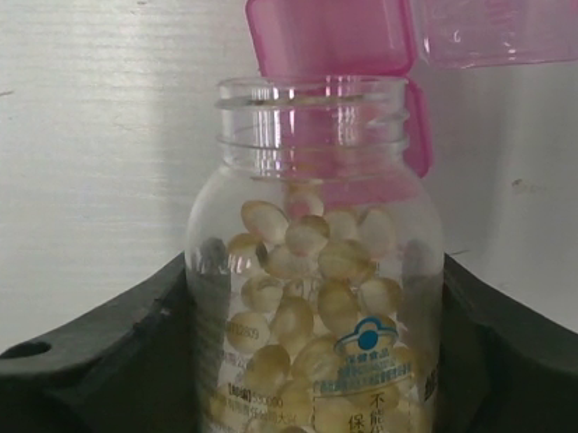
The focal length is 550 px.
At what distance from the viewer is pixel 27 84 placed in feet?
0.54

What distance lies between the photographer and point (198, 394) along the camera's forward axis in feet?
0.37

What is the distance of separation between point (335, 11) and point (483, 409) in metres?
0.09

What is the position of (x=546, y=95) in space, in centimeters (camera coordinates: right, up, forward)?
(7.5, 3.5, 15.3)

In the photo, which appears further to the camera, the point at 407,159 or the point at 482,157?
the point at 482,157

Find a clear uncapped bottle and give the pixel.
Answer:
(321, 320)

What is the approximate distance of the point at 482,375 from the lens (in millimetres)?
82

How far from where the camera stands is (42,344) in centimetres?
8.0

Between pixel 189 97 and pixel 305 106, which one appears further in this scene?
pixel 189 97

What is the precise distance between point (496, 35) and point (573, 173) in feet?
0.21

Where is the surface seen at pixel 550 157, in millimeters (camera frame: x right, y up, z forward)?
(80, 18, 160)

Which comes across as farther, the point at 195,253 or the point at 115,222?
the point at 115,222

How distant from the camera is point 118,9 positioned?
15.3 centimetres

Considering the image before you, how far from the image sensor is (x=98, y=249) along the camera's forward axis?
0.607ft

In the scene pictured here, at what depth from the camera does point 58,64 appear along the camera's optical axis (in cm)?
16.1

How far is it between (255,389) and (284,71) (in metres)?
0.08

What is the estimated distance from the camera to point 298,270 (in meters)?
0.09

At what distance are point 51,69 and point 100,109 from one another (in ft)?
0.06
